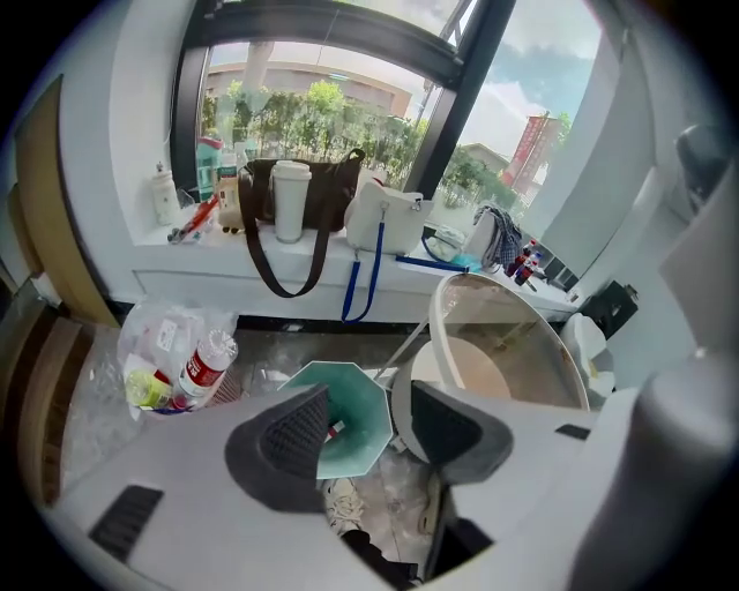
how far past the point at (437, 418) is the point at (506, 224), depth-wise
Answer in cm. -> by 53.1 centimetres
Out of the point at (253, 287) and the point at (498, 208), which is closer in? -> The point at (253, 287), it seems.
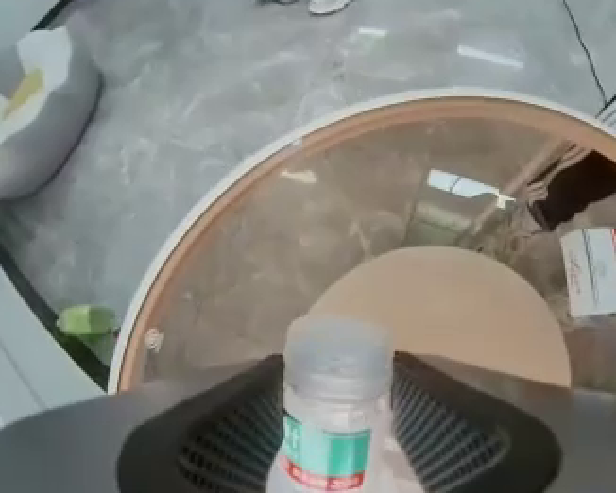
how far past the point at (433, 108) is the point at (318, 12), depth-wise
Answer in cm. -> by 63.3 centimetres
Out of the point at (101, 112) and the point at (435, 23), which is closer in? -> The point at (435, 23), it seems.
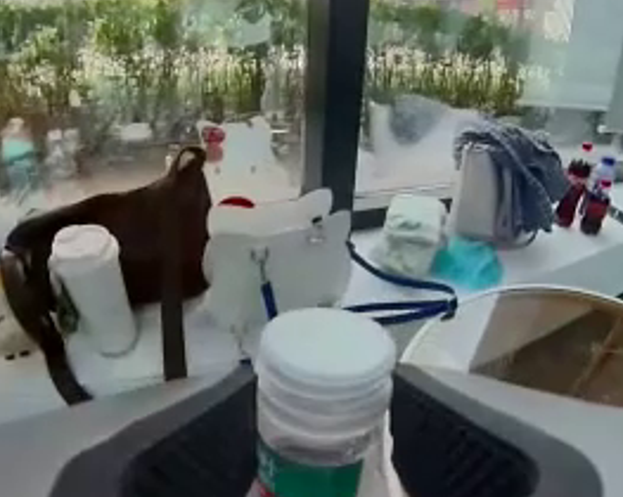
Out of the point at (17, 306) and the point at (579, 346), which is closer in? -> The point at (17, 306), it seems.
